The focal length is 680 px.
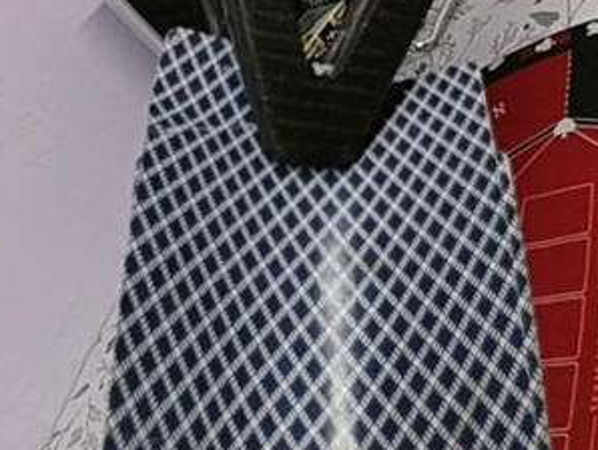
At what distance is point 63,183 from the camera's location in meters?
0.677

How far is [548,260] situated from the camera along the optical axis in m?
0.356

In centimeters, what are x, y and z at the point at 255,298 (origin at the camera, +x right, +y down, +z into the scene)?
(-0.6, 1.0, 9.3)

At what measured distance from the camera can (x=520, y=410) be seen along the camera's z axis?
8.1 centimetres

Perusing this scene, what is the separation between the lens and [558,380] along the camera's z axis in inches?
12.17

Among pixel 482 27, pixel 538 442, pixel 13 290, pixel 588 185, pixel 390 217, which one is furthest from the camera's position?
pixel 13 290

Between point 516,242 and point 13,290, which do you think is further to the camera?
point 13,290

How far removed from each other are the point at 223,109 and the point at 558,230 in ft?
0.981

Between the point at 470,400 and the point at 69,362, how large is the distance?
642 mm

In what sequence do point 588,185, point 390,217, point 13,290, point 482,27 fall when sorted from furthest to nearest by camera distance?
point 13,290 > point 482,27 > point 588,185 > point 390,217

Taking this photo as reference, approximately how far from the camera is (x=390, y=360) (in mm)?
88

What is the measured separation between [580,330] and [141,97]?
0.574 meters

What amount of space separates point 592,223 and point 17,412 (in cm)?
54.2

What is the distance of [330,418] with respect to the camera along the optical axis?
85 millimetres

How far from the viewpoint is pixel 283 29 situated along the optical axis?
0.350 ft

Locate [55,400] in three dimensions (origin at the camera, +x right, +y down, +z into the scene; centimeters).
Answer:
(-24.4, 17.7, 64.3)

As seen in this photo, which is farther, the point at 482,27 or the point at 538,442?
the point at 482,27

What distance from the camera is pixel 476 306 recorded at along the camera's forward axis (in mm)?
91

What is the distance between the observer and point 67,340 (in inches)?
26.08

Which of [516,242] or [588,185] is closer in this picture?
[516,242]

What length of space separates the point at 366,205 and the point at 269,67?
0.027m

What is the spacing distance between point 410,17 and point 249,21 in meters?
0.029

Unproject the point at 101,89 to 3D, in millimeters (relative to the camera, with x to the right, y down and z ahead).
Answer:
(-217, -145, 718)
